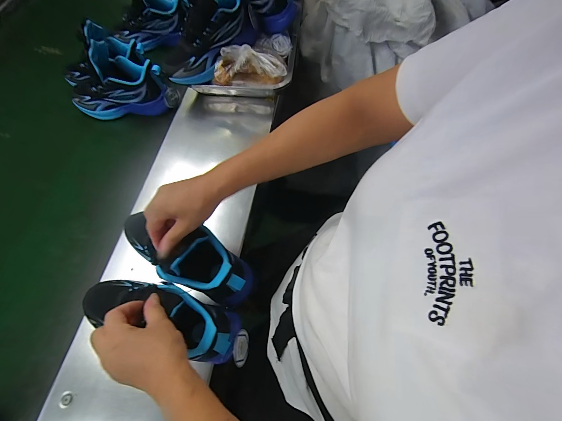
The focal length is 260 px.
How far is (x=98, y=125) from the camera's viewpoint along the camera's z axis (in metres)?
0.645

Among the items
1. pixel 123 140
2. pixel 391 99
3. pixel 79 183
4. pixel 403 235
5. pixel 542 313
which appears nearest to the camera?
pixel 542 313

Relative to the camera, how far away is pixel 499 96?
0.502ft

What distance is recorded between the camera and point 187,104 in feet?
2.108

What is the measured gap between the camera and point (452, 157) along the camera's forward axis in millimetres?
163

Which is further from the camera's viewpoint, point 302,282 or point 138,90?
point 138,90

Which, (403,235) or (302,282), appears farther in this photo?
(302,282)

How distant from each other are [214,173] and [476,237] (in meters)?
0.263

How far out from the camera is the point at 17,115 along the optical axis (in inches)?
25.59

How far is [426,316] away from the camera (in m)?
0.151

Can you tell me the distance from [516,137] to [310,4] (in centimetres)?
94.5

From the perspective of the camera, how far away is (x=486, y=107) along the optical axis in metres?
0.157

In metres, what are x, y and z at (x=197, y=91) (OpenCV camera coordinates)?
(-0.199, -0.286, 0.623)

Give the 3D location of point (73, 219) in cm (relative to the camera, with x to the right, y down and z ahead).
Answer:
(-43.9, 2.0, 55.1)

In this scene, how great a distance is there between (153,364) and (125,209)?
430mm

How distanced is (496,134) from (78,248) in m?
0.656

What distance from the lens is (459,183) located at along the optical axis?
0.153 meters

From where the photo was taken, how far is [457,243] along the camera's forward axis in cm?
14.9

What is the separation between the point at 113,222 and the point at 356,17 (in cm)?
89.2

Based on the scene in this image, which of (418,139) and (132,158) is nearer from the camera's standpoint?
(418,139)

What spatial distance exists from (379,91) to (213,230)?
36.8 cm

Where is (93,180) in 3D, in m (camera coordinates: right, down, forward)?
(-0.429, -0.068, 0.597)

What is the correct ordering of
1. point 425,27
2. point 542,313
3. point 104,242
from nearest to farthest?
point 542,313, point 104,242, point 425,27
